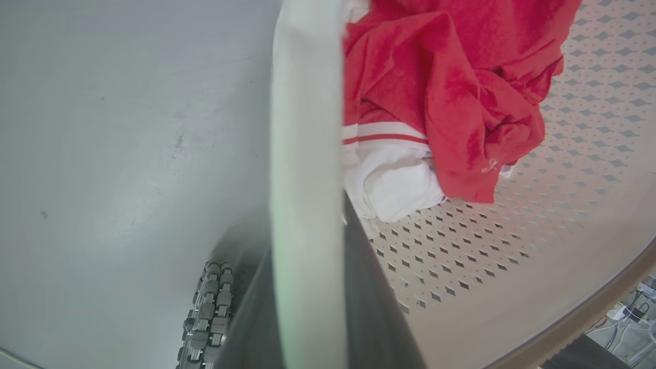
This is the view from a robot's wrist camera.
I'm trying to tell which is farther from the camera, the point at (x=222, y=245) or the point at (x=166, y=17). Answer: The point at (x=222, y=245)
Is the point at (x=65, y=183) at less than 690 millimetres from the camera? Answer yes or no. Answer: Yes
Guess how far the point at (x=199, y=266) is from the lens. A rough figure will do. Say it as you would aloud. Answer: Four hundred forty-eight millimetres
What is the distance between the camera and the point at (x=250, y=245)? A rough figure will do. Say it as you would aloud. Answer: Four hundred seventy-five millimetres
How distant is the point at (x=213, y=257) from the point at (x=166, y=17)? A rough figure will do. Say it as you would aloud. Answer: Three hundred ninety-three millimetres
